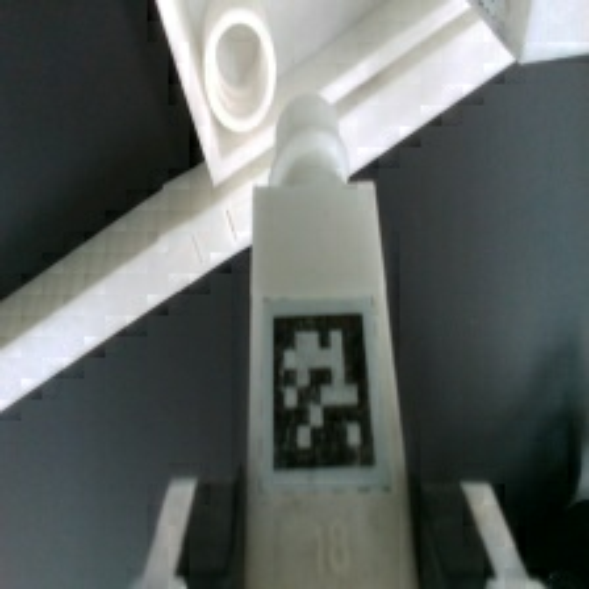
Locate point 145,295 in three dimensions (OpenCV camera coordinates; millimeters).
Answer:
(-81, 2, 222)

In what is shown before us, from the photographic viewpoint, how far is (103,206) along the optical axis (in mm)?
232

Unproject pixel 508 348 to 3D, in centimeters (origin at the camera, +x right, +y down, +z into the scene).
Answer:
(17.1, 2.7, 33.9)

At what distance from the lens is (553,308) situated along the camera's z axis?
332 millimetres

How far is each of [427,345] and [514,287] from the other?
2.71 inches

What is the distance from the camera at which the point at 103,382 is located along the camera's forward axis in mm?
276

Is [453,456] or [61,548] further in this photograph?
[453,456]

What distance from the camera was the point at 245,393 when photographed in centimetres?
30.1

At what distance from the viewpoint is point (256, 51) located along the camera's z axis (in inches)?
8.19

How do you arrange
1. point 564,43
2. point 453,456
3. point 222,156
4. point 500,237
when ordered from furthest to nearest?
point 453,456
point 500,237
point 222,156
point 564,43

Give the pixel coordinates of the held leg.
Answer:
(322, 316)

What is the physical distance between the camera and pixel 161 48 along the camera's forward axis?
0.684ft

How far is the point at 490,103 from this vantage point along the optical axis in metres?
0.256

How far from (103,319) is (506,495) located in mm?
381

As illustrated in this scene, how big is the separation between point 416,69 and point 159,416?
21.3 centimetres

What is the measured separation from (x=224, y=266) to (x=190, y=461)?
10.6 centimetres

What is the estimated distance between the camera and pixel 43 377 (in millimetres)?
228

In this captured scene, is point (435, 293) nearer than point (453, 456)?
Yes
